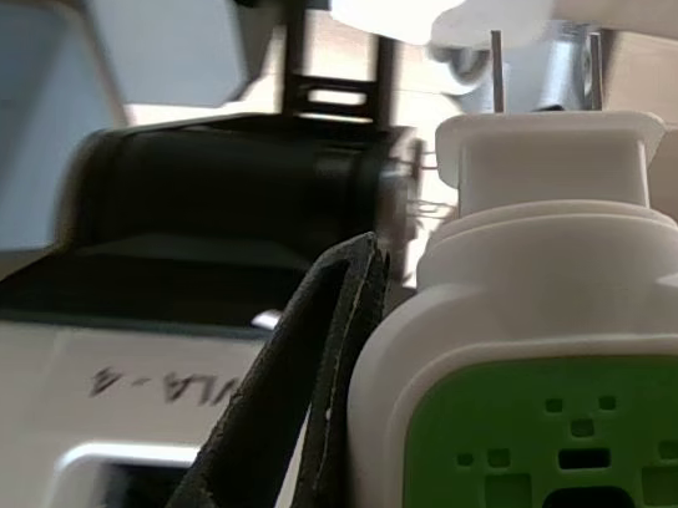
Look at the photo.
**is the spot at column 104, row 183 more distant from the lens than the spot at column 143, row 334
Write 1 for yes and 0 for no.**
1

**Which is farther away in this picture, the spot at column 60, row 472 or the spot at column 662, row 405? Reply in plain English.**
The spot at column 60, row 472 is further.

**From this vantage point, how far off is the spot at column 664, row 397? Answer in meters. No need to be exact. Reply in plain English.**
Somewhere near 0.07 meters.

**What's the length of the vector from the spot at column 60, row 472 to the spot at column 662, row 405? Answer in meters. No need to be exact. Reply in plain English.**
The distance is about 0.31 meters.

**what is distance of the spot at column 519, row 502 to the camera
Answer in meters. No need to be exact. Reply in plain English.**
Close to 0.07 meters.

